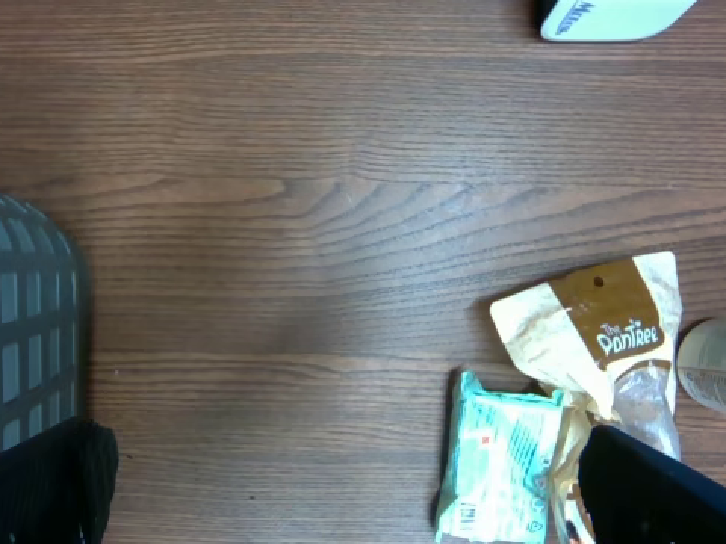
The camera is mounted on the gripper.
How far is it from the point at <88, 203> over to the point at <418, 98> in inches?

Approx. 9.5 in.

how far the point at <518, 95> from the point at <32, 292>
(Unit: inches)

Approx. 13.0 in.

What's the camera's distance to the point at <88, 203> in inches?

Approx. 13.1 in.

